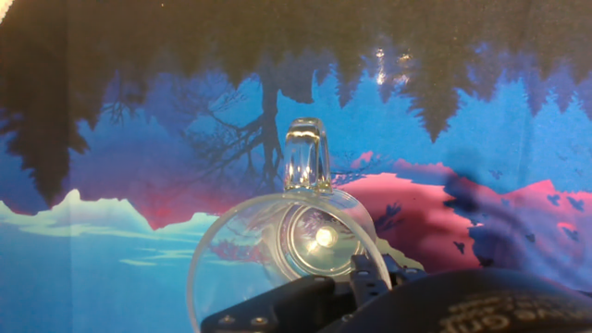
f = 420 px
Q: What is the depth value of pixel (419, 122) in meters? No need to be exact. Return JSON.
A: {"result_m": 0.39}
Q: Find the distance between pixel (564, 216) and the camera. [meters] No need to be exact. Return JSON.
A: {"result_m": 0.38}
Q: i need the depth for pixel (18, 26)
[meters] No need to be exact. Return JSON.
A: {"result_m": 0.43}
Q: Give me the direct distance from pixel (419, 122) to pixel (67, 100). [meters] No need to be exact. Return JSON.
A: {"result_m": 0.36}
